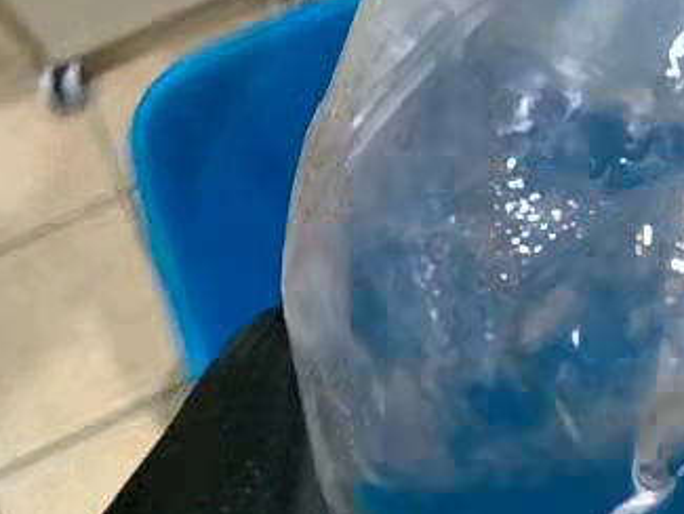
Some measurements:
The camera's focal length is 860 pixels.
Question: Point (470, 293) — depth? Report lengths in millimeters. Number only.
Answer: 65

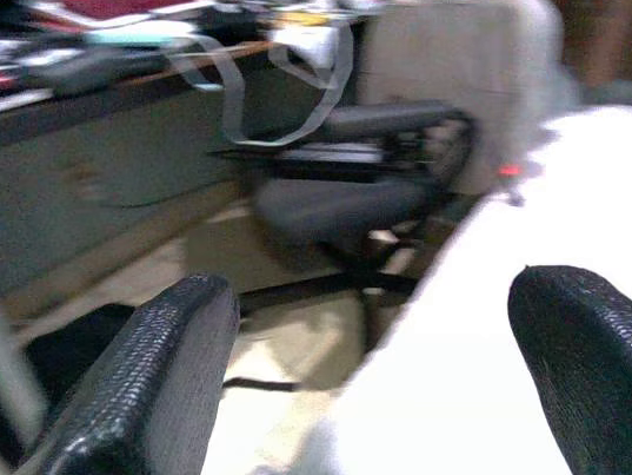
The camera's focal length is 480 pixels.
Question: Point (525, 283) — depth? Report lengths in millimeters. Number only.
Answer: 93

